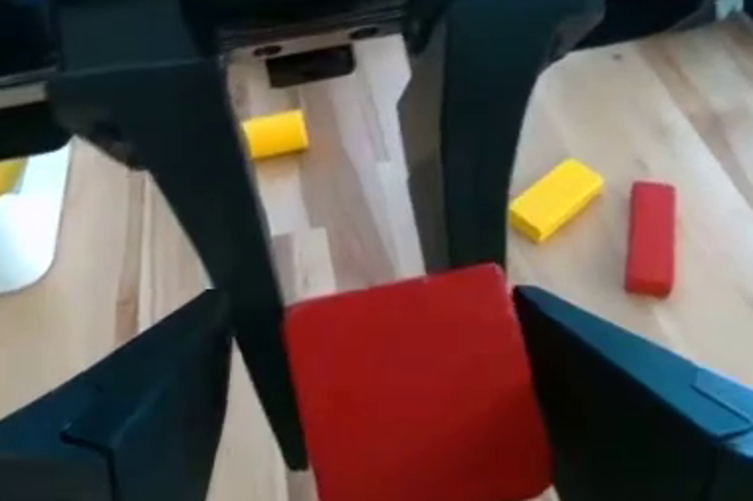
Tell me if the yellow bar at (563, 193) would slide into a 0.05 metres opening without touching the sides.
Yep
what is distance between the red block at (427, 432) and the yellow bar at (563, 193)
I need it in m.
0.362
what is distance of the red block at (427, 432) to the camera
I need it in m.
0.087
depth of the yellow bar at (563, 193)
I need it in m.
0.416
